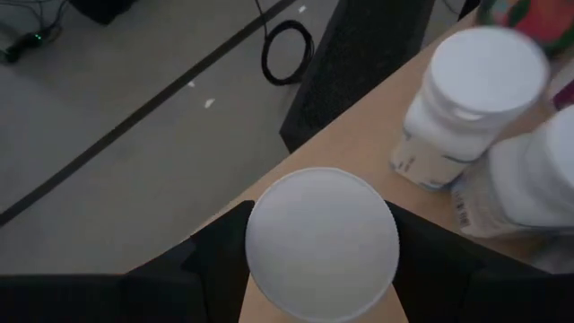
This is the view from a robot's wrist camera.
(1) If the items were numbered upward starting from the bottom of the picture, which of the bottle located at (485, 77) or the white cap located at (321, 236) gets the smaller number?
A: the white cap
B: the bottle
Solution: A
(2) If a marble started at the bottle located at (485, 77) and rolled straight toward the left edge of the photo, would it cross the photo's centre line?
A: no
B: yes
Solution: B
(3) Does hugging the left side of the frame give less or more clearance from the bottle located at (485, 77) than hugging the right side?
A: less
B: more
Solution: B
